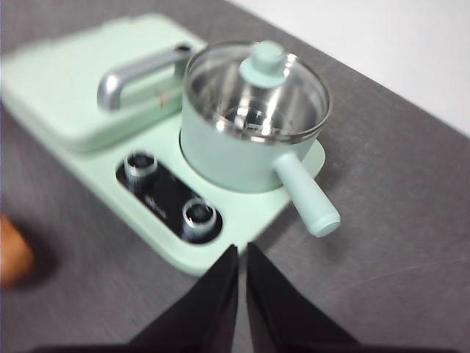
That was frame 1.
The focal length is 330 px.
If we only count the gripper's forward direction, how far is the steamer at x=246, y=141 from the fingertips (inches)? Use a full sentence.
Moving straight along its axis, the tool tip reaches the level of the steamer at x=246, y=141 after 7.7 in.

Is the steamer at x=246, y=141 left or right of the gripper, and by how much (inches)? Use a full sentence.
To line the gripper up with the steamer at x=246, y=141, it needs to move 0.2 in right.

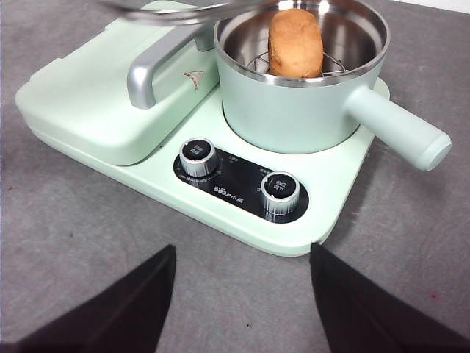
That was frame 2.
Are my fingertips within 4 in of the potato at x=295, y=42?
no

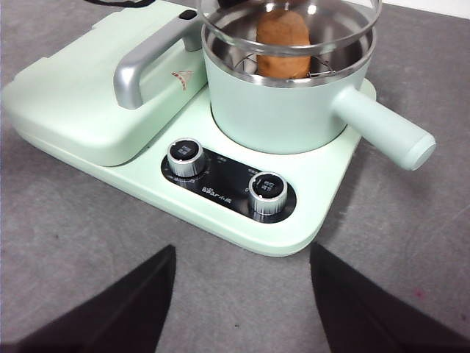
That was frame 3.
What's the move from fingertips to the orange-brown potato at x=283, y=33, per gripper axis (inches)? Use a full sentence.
Getting the fingertips onto the orange-brown potato at x=283, y=33 requires moving 1.5 in right, 3.3 in up and 9.1 in forward.

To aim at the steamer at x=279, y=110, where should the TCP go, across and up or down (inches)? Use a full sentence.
The planar move that aligns the end effector with the steamer at x=279, y=110 is 1.3 in right and 0.8 in up.

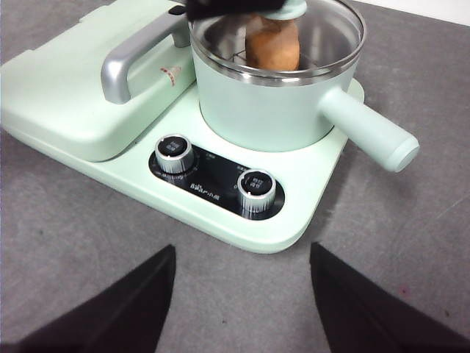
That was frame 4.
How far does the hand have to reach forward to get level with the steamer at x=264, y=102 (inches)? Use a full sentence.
Projected onto the approach axis, the distance from the fingertips to the steamer at x=264, y=102 comes to 7.0 in.

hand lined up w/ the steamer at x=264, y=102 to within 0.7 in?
no

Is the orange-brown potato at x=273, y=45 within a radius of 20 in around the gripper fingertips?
yes

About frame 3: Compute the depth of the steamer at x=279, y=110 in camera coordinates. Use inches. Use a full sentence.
The distance between the lens and the steamer at x=279, y=110 is 11.1 in.

